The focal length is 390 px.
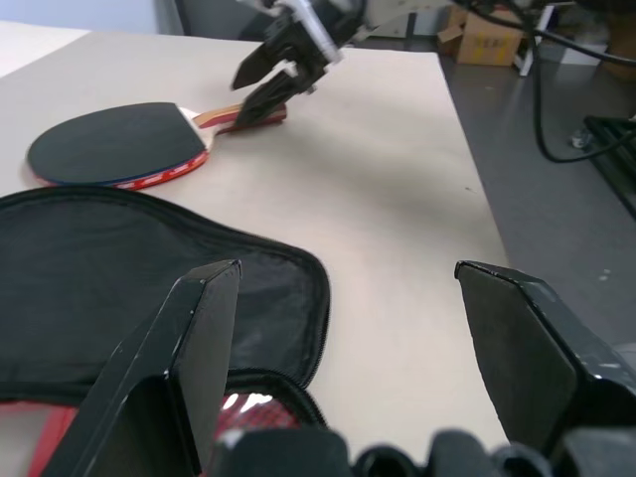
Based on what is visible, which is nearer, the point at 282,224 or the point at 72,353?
the point at 72,353

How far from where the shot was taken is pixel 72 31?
67.4 cm

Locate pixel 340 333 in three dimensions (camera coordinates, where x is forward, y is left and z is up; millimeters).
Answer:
(232, -13, -55)

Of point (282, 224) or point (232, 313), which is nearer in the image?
point (232, 313)

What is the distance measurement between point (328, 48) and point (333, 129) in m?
0.091

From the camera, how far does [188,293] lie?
0.242ft

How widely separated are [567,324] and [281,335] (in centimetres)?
17.7

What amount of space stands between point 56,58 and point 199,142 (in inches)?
14.94

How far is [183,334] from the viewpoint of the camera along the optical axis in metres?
0.064

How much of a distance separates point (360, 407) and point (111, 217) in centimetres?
23.4

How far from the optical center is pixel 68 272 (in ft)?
0.853

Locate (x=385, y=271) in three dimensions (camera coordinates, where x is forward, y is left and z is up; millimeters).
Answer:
(270, -46, -22)

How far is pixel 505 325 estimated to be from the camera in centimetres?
7.9

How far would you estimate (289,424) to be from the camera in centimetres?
18.1

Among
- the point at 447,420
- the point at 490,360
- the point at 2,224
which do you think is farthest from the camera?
the point at 2,224

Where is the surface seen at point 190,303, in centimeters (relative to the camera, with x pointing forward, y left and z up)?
(7.1, 2.3, -1.2)

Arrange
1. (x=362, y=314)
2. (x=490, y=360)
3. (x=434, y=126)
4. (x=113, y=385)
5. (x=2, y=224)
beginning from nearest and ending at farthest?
1. (x=113, y=385)
2. (x=490, y=360)
3. (x=362, y=314)
4. (x=2, y=224)
5. (x=434, y=126)

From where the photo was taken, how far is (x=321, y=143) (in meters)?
0.399

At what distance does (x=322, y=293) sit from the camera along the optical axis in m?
0.248

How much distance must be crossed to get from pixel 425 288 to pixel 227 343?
0.196 metres

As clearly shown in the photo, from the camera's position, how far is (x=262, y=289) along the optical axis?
25.3 cm

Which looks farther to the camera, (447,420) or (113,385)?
(447,420)

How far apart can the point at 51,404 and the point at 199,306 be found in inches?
6.09
